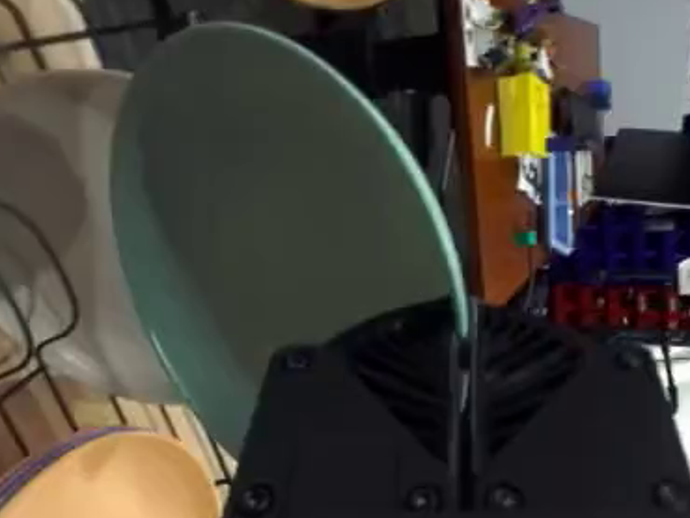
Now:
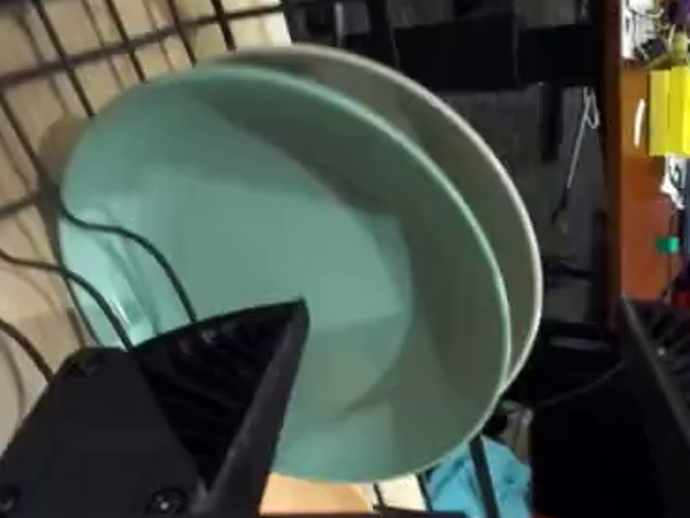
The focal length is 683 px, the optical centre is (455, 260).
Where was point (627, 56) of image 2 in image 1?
[472, 65]
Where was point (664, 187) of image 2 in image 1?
[521, 185]
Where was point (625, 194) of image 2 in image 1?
[480, 193]
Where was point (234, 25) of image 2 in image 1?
[44, 49]
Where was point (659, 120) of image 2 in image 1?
[508, 122]
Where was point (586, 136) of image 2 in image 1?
[454, 140]
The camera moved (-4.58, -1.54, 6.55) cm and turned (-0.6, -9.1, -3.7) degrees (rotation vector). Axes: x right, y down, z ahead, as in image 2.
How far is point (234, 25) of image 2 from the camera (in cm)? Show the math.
In image 1: (44, 49)
Lens distortion: small
Corrected for the turn = (44, 49) rotated by (0.6, 9.1, 3.7) degrees = (192, 36)
Disparity in x = 192 - 234 = -42 px
Pixels from centre = 192 - 455 = -263 px
Depth = (focal length * move right - pixels from centre * move ahead) / disparity = (683 * (-4.58) - (-263) * 6.55) / (-42) = (-3128.14 - (-1722.65)) / (-42) = -1405.49 / (-42) = 33.5 cm
